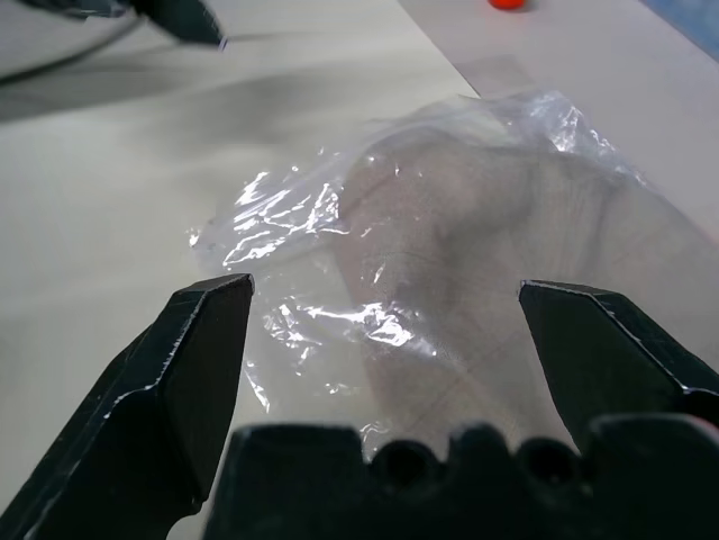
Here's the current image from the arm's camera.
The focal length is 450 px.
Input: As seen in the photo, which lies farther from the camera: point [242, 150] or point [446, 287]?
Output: Point [242, 150]
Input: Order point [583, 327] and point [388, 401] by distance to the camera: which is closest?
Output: Point [583, 327]
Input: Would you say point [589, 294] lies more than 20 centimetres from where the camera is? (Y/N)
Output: N
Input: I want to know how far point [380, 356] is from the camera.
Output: 22 centimetres
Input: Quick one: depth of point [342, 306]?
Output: 24 centimetres
